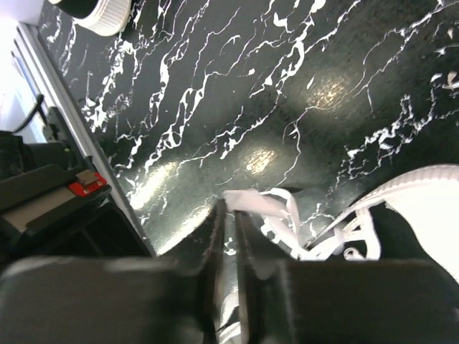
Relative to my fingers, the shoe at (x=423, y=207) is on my right.
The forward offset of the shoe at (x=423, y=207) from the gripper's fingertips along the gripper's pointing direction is 9 mm.
